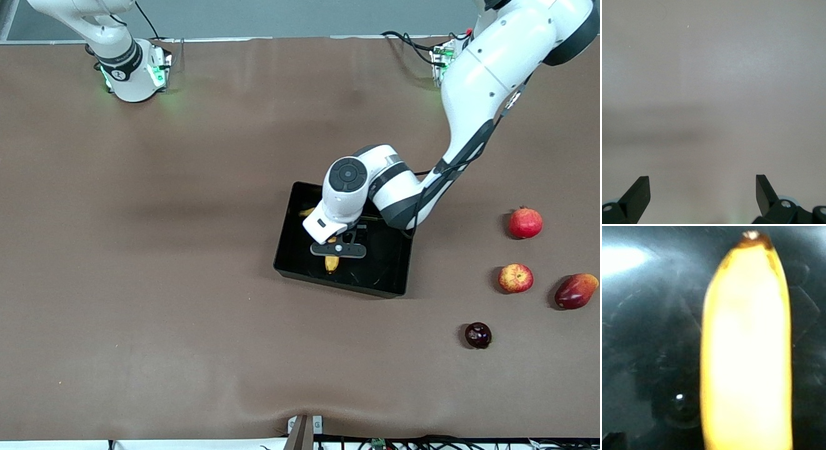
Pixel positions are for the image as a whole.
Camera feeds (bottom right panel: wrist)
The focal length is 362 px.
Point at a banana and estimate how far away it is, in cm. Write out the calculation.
Location: (746, 399)
Opposite edges: (700, 399), (791, 383)
Span in the image = √((791 - 700)² + (399 - 383)²) = 92 px
Actual span ≈ 3.6 cm
Distance = focal length × actual span / span in the image = 362 × 3.6 / 92 = 14.2 cm
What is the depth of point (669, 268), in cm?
16.6
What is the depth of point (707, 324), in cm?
13.7
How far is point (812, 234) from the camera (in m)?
0.164
